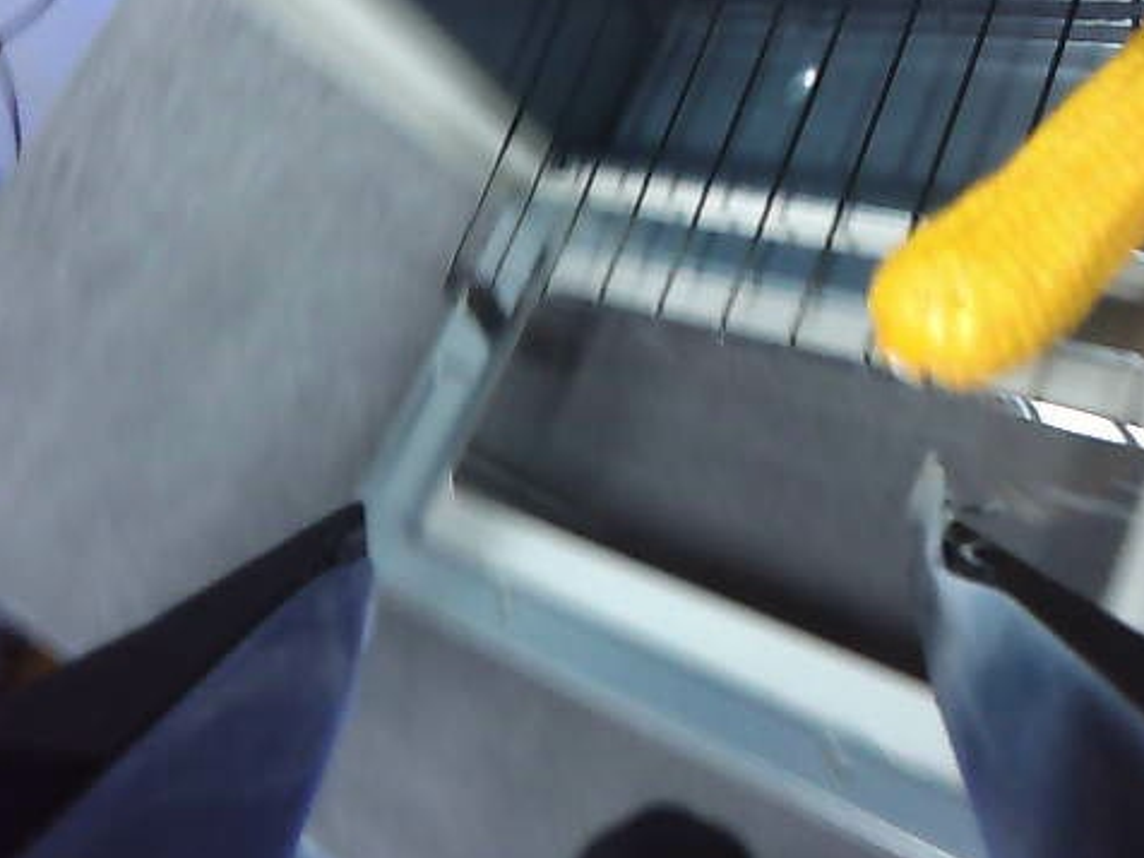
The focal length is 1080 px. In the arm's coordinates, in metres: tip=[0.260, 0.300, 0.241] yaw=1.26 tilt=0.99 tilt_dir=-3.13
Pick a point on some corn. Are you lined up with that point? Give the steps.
Corn: at (1010, 265)
Spot straight below the gripper: (988, 792)
Error right in the picture ≈ 0.042 m
Error up in the picture ≈ 0.084 m
Picture right, in the arm's axes = (cos(yaw), sin(yaw)) = (cos(1.26), sin(1.26)) = (0.306, 0.952)
Picture up, in the arm's axes = (-sin(yaw), cos(yaw)) = (-0.952, 0.306)
Move = error right × picture right + error up × picture up = 0.042 × (0.306, 0.952) + 0.084 × (-0.952, 0.306) = (-0.067, 0.066) m
New position = tip + move = (0.260, 0.300) + (-0.067, 0.066) = (0.193, 0.366) m
Distance to move = √((-0.067)² + 0.066²) = 0.094 m
Lined up (within 0.02 m)? 0.094 ≥ 0.02, so no
